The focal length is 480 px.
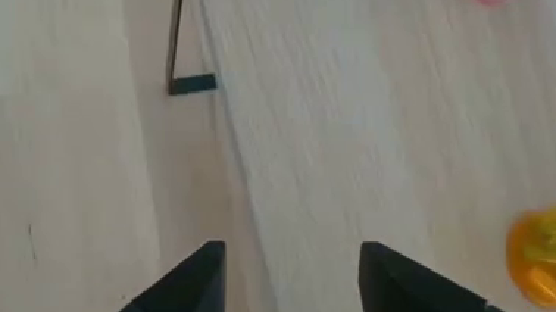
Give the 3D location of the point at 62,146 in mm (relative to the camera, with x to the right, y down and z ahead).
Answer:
(-135, -6, 291)

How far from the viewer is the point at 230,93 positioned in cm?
17.0

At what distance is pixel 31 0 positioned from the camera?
314mm

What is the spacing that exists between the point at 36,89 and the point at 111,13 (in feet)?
0.240

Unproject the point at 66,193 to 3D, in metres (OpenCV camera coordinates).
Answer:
(-0.130, 0.023, 0.284)

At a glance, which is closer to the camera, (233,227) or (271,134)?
(271,134)

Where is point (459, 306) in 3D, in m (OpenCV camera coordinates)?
(0.029, 0.024, 0.076)

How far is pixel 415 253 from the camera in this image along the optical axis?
0.168 meters

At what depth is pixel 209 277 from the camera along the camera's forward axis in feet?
0.285

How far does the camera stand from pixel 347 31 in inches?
7.45

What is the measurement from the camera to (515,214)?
183mm

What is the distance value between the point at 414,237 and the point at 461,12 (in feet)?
0.322

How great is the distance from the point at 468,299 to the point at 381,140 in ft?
0.342

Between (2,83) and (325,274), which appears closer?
(325,274)

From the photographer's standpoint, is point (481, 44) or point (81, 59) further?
point (81, 59)

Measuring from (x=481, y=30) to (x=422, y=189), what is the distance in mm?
76

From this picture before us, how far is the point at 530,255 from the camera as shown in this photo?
17.3 centimetres

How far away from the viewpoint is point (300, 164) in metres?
0.168

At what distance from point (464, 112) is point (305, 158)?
0.068 metres

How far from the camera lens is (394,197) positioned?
173 mm

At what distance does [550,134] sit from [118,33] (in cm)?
26.1

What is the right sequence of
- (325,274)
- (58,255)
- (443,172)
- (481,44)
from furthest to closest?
(58,255)
(481,44)
(443,172)
(325,274)

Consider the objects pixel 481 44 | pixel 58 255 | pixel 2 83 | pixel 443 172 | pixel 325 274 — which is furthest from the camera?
pixel 2 83
